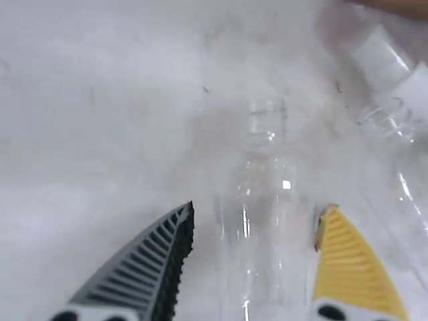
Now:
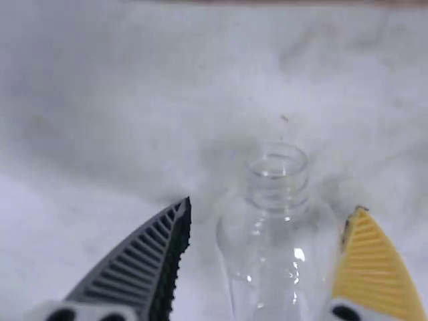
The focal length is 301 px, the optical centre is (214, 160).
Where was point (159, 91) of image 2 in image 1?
[106, 49]
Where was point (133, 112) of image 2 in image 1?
[78, 63]
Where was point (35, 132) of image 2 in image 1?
out of view
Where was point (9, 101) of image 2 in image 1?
out of view
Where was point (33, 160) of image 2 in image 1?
out of view
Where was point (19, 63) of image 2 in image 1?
out of view
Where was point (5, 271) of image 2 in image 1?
out of view
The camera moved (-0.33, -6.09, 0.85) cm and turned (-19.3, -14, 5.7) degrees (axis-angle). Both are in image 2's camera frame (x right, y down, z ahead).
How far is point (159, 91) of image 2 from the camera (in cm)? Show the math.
Same point in image 1: (106, 49)
Lens distortion: small
Without the rotation = (106, 49) rotated by (19.3, 14, -5.7) degrees = (154, -65)
Parallax in y = -65 - 91 = -156 px
Pixels from centre = -65 - 160 = -225 px
Depth = (focal length * move down - pixels from centre * move ahead) / parallax = (301 * (-6.09) - (-225) * 0.85) / (-156) = (-1833.09 - (-191.25)) / (-156) = -1641.84 / (-156) = 10.5 cm
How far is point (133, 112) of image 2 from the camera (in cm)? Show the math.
Same point in image 1: (78, 63)
Lens distortion: small
Without the rotation = (78, 63) rotated by (19.3, 14, -5.7) degrees = (130, -40)
Parallax in y = -40 - 112 = -152 px
Pixels from centre = -40 - 160 = -200 px
Depth = (focal length * move down - pixels from centre * move ahead) / parallax = (301 * (-6.09) - (-200) * 0.85) / (-152) = (-1833.09 - (-170)) / (-152) = -1663.09 / (-152) = 10.9 cm
